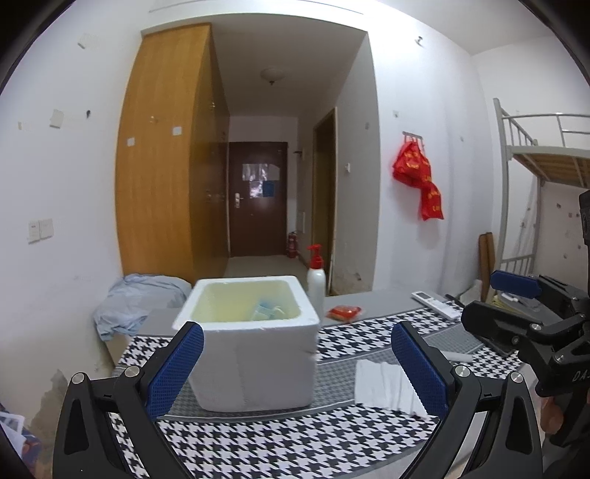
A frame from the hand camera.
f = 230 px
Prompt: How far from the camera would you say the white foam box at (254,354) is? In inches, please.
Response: 9.9 in.

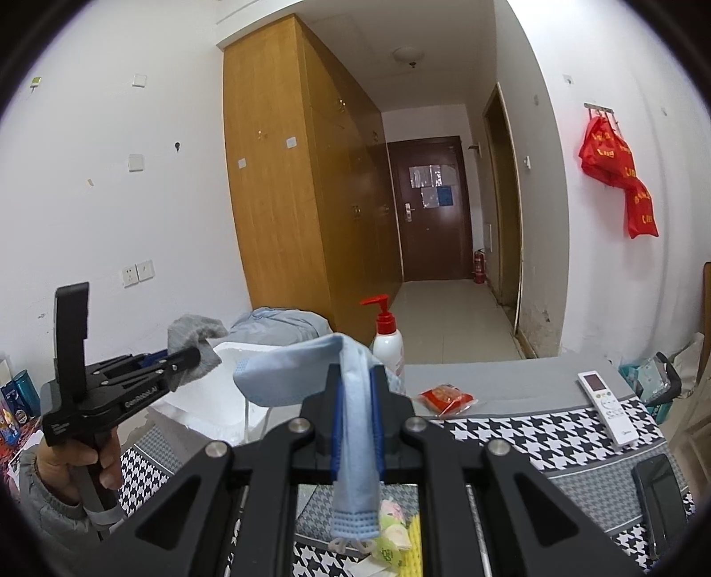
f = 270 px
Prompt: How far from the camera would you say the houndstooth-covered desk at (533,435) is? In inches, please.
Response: 11.8 in.

